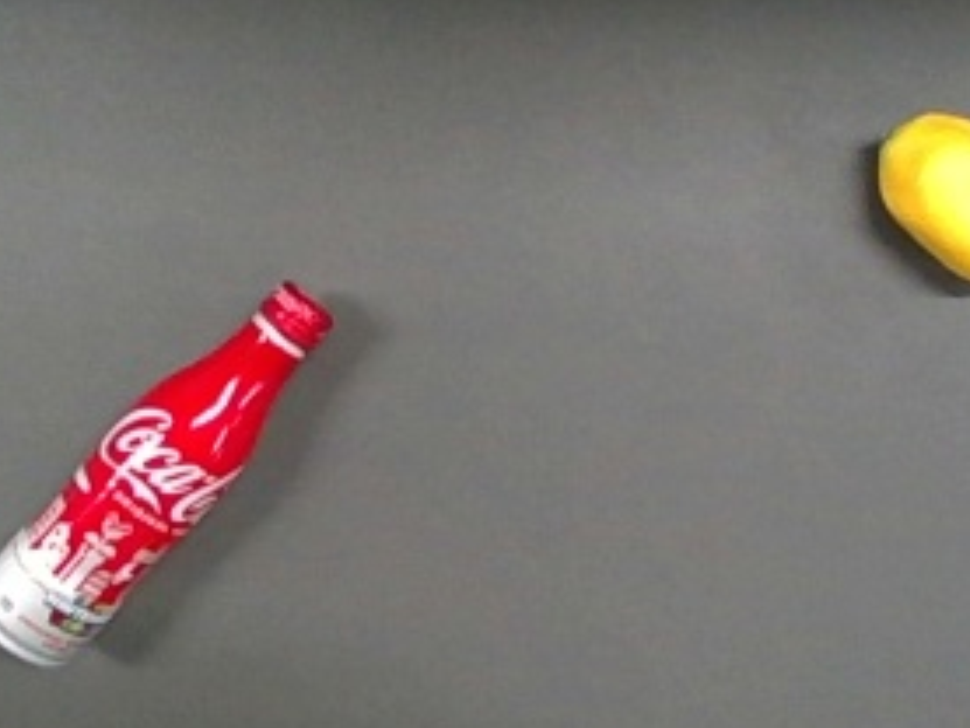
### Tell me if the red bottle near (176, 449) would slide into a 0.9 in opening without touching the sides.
No

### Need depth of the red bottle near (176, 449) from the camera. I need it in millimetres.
The camera is 524 mm from the red bottle near (176, 449).

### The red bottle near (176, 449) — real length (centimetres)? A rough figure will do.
19 cm.

